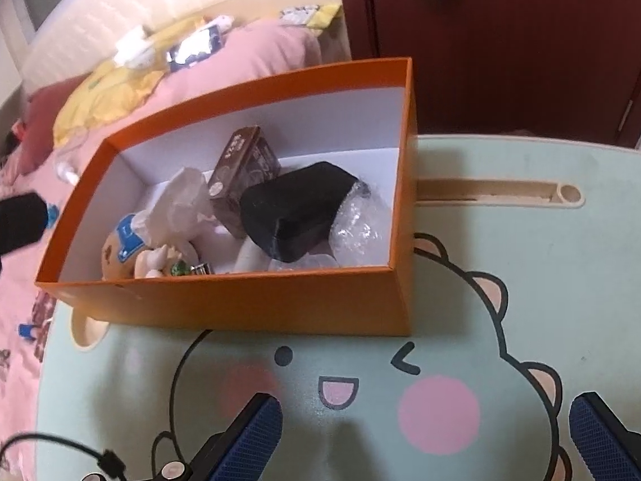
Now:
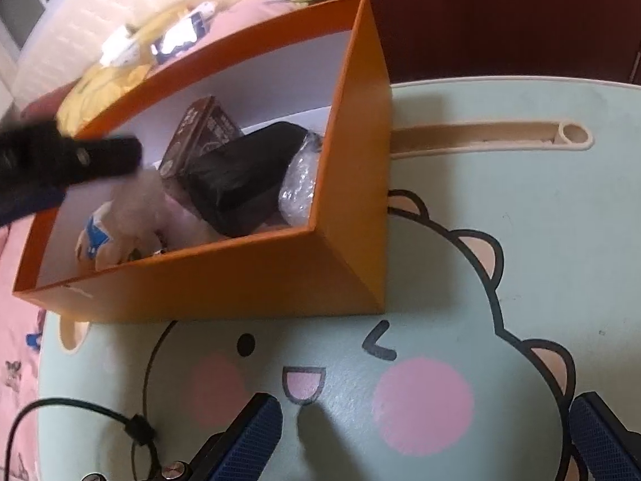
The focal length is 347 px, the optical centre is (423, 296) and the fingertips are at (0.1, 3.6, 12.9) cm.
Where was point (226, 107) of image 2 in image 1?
[268, 138]
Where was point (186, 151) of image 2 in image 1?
[236, 176]
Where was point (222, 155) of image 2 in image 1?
[276, 187]
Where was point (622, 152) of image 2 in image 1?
[608, 211]
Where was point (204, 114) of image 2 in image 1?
[251, 143]
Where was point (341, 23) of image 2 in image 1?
[389, 80]
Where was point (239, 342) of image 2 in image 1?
[276, 353]
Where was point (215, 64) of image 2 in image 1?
[262, 98]
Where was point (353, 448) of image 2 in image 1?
[376, 447]
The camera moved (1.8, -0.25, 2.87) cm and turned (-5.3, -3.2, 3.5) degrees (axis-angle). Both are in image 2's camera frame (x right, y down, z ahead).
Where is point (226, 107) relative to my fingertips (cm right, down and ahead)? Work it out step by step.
In image 1: (268, 138)
Lens distortion: too large to triangulate
Depth ≈ 15.4 cm
Right of the camera ≈ -11.4 cm
Down from the camera ≈ -10.9 cm
From the fingertips = (right, down, depth) - fingertips = (-11.4, -10.9, 15.4) - (0.1, 3.6, 12.9) = (-11.5, -14.5, 2.5) cm
Would closing now pinch that exact spot? no
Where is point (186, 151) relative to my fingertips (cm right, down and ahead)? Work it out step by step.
In image 1: (236, 176)
Lens distortion: too large to triangulate
Depth ≈ 12.5 cm
Right of the camera ≈ -11.2 cm
Down from the camera ≈ -6.8 cm
From the fingertips = (right, down, depth) - fingertips = (-11.2, -6.8, 12.5) - (0.1, 3.6, 12.9) = (-11.3, -10.4, -0.4) cm
Would closing now pinch that exact spot? no
